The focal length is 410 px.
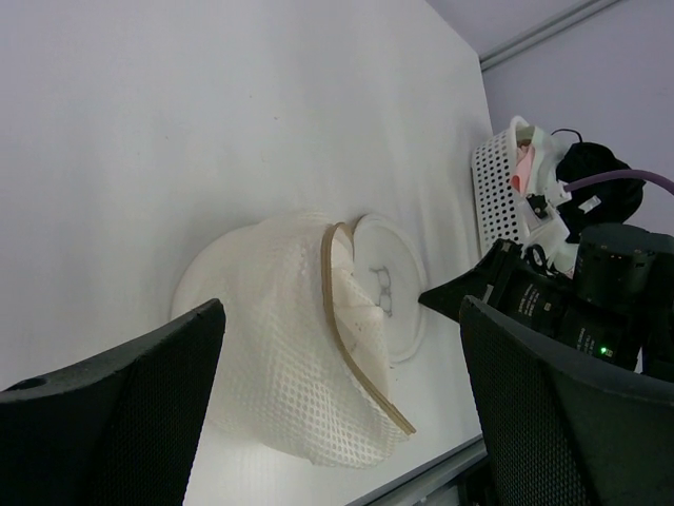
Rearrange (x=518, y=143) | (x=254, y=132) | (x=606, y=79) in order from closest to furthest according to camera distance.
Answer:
(x=254, y=132), (x=518, y=143), (x=606, y=79)

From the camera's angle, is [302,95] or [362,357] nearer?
[362,357]

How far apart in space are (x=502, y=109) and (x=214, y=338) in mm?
917

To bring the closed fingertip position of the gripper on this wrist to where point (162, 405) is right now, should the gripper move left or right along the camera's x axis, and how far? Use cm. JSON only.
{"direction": "left", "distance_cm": 4.2}

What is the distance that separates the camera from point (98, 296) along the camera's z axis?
243 millimetres

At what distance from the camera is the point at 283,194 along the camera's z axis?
37.0 centimetres

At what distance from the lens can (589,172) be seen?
1.908ft

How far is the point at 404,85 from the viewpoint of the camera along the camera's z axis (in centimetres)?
58.5

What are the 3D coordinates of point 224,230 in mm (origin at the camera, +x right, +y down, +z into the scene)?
(-91, -19, 317)

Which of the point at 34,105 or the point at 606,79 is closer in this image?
the point at 34,105

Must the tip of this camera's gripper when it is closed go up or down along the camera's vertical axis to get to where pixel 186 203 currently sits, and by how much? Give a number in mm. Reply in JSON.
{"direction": "up", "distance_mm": 56}

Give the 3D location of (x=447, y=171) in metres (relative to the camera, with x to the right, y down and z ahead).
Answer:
(0.159, -0.128, 0.629)

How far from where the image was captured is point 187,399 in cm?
11.5

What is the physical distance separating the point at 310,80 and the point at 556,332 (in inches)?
13.46

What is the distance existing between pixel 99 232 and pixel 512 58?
91.4 centimetres

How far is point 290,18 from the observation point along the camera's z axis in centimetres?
42.6

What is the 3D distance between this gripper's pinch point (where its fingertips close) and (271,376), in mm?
87

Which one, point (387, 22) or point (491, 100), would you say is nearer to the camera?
point (387, 22)

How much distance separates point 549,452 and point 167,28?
36.3cm

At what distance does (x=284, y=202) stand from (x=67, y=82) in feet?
0.580

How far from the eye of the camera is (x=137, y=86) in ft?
0.945

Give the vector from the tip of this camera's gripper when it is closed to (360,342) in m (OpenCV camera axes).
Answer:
(0.011, 0.028, 0.072)

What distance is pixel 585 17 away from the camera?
788mm

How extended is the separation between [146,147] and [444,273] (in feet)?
1.314

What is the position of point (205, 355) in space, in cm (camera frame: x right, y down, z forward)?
(-4.3, 3.1, 12.9)

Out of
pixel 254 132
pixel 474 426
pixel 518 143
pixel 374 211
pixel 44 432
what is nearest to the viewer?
pixel 44 432

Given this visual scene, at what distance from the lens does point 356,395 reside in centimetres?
22.0
